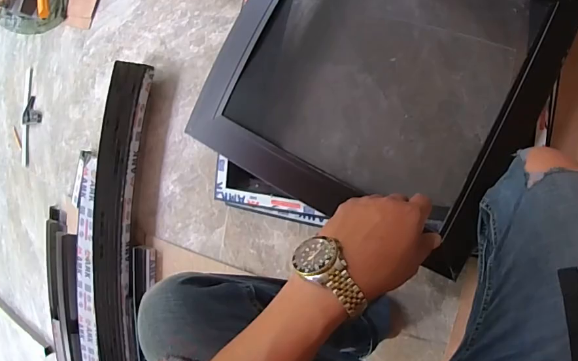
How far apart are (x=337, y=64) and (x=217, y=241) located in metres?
0.450

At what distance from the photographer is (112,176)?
0.872 metres

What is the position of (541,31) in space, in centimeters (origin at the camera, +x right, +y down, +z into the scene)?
(39.7, -24.9, 52.6)

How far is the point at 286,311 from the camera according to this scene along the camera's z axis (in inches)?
12.38

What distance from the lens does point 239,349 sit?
0.323m

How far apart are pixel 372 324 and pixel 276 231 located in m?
0.284

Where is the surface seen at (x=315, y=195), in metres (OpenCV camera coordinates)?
(0.045, 0.025, 0.674)

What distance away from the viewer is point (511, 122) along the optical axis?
0.549 m

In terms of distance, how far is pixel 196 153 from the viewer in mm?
875

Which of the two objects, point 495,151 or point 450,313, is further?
point 450,313

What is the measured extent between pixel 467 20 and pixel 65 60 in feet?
3.556

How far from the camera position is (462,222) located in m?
0.582

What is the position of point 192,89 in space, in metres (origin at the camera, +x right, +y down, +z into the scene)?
(-0.224, -0.194, 0.870)

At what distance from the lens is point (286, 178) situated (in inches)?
26.71

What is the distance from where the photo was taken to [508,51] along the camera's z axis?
62.8 centimetres

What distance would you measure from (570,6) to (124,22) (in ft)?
3.336

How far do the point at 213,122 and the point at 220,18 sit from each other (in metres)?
0.273

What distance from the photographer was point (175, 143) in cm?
89.1

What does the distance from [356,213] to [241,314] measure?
6.44 inches
